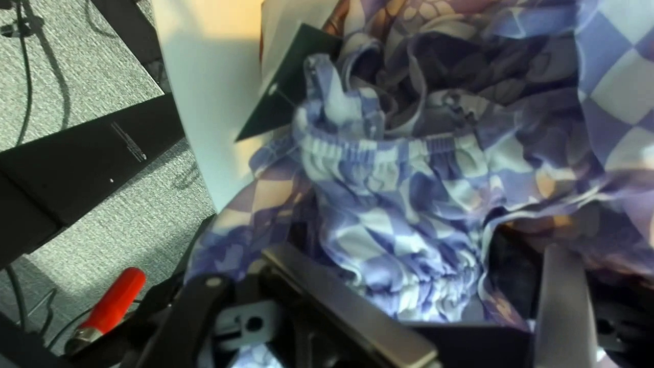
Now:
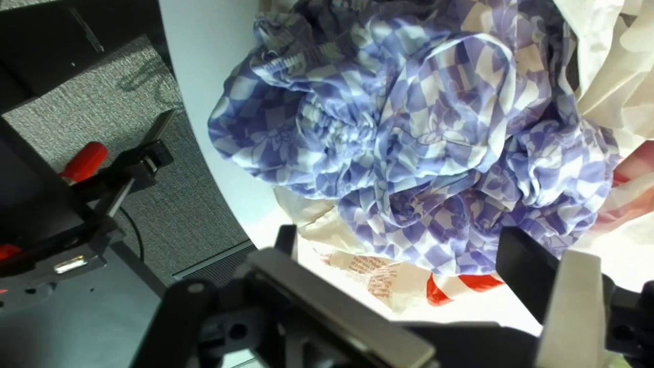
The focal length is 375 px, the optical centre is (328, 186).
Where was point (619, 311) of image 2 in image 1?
on the gripper
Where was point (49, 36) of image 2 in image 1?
[76, 160]
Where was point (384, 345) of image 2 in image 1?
on the gripper
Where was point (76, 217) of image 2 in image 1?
out of view
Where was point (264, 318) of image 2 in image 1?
on the gripper
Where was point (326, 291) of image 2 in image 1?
on the gripper
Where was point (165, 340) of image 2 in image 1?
on the gripper
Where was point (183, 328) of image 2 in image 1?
on the gripper
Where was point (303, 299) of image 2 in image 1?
on the gripper
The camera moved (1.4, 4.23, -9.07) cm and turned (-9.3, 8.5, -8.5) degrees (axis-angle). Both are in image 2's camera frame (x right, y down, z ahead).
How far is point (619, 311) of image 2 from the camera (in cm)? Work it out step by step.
In image 1: it moves with the camera, so can't triangulate
Depth by eye ≈ 9.2 cm
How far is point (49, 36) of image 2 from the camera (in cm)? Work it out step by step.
In image 1: (76, 160)
Lens distortion: small
With the camera's turn undone = (76, 160) rotated by (9.3, -8.5, 8.5) degrees = (-13, 42)
Shift in x = -13 - 49 = -62 px
Pixels from centre = -13 - 328 = -341 px
Depth = (focal length · move right - pixels from centre · move ahead) / shift = (375 · 1.4 - (-341) · (-9.07)) / (-62) = (525 - 3092.87) / (-62) = -2567.87 / (-62) = 41.4 cm
